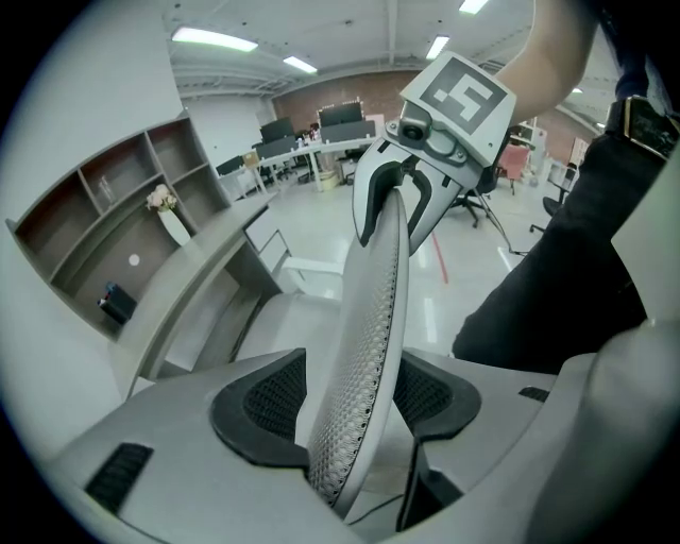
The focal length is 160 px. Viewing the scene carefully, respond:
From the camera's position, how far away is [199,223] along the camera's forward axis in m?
0.69

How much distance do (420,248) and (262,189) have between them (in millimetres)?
3113

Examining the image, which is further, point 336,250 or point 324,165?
point 324,165

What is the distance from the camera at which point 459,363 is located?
5.4cm

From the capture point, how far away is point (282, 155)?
218.2 centimetres

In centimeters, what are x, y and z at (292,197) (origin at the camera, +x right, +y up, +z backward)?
(-91.5, 138.2, -272.1)

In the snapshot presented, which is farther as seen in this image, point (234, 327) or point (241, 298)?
point (241, 298)

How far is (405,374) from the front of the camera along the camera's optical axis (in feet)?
0.22

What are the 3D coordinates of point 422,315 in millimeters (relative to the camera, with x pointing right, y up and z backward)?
(488, -263, -909)

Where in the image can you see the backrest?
(368, 340)

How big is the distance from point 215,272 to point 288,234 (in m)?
1.49

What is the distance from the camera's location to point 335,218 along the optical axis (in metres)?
1.94

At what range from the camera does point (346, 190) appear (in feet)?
8.11

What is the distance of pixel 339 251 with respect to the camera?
1.51m

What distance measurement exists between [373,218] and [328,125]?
263.4cm

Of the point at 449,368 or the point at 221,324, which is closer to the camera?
the point at 449,368

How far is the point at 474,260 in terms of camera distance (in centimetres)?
109.5

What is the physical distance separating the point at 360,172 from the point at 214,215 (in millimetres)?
974
